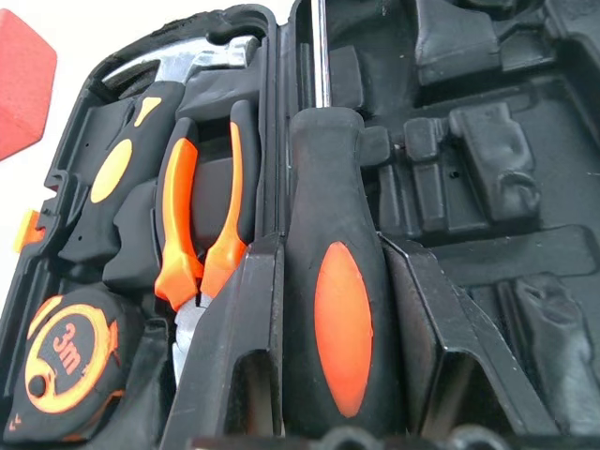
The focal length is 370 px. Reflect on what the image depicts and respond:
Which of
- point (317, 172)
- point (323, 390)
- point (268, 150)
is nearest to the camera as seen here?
point (323, 390)

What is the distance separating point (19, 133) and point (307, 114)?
0.935ft

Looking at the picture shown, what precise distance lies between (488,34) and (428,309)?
0.151 metres

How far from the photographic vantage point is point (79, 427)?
0.460 feet

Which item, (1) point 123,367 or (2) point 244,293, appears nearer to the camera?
(2) point 244,293

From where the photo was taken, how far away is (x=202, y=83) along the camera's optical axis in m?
0.209

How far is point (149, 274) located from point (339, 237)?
0.117 m

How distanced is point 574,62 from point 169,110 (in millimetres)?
194

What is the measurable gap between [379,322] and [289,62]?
0.154 m

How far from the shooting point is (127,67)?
0.792 feet

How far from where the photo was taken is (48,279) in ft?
0.612

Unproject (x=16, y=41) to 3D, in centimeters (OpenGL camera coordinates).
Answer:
(-24.0, 15.6, -30.8)

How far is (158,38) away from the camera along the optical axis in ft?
0.784

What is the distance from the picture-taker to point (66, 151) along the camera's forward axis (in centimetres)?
21.8

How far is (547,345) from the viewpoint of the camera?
0.107 metres

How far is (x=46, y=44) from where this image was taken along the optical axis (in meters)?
0.340

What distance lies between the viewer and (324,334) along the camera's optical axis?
69mm

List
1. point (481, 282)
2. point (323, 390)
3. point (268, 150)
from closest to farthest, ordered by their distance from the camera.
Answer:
point (323, 390) → point (481, 282) → point (268, 150)

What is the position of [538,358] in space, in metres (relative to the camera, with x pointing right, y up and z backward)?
(0.070, -0.039, -0.107)

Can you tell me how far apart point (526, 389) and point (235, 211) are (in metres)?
0.125

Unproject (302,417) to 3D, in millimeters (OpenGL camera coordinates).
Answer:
(0, -34, -65)

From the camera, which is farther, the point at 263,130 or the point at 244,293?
the point at 263,130

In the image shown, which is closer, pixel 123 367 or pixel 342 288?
pixel 342 288
